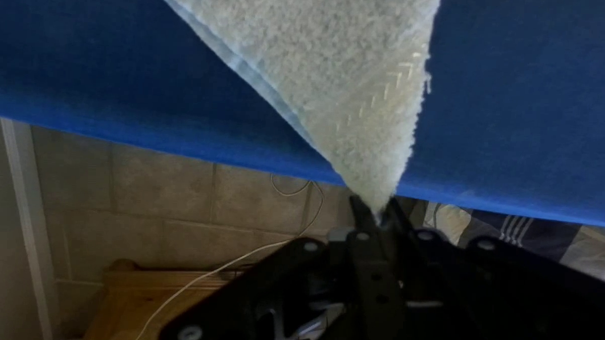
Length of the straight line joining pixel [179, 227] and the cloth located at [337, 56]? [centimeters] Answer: Around 120.9 cm, point to point.
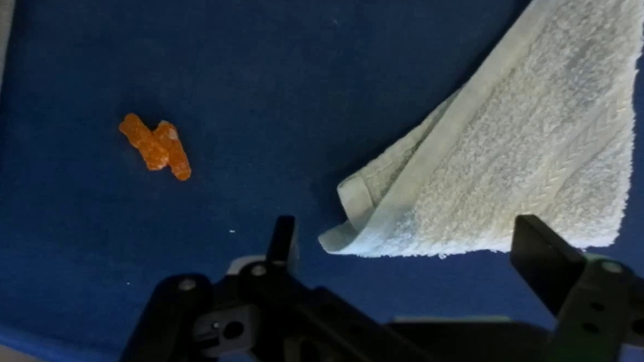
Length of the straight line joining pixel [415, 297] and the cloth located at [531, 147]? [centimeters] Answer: Around 10.8 cm, point to point.
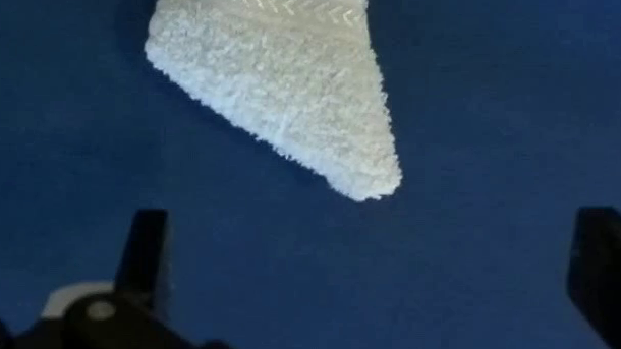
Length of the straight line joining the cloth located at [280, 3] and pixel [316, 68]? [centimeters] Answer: Around 3.3 cm, point to point.
